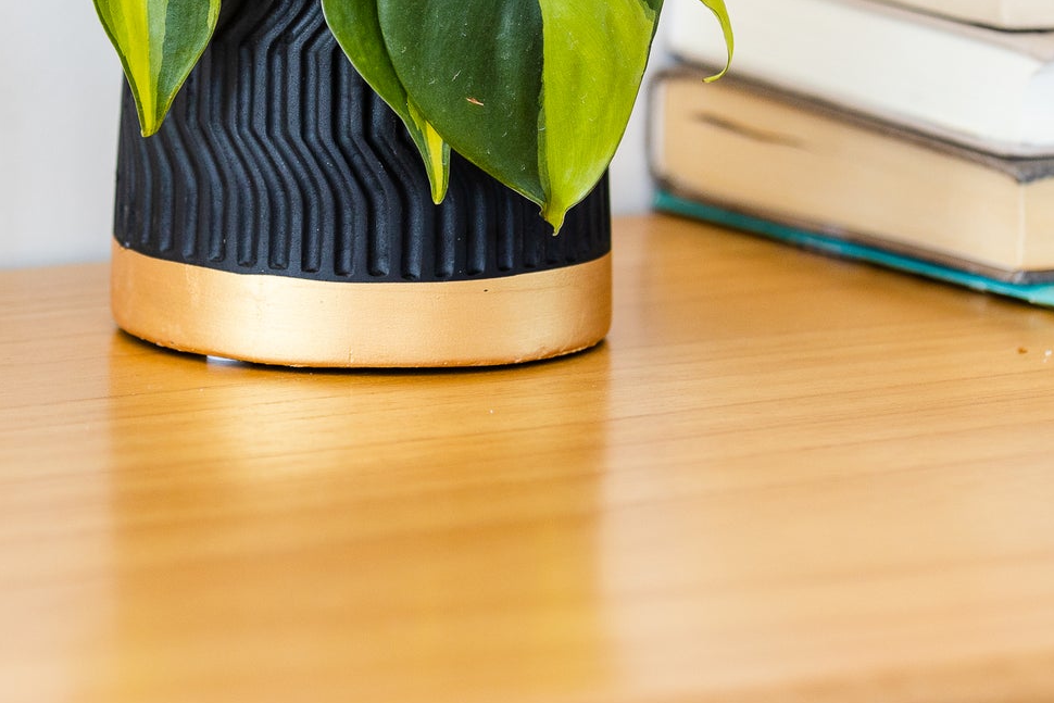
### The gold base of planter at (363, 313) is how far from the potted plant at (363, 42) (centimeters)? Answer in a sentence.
Measured in 3D, the distance from the potted plant at (363, 42) to the gold base of planter at (363, 313) is 8.1 cm.

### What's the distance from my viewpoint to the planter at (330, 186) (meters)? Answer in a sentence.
The planter at (330, 186) has a depth from the camera of 0.754 m.

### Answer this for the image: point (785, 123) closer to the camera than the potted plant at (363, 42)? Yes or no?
No.

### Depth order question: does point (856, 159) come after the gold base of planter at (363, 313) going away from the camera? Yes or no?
Yes.

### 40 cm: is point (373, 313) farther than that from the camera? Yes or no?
Yes.

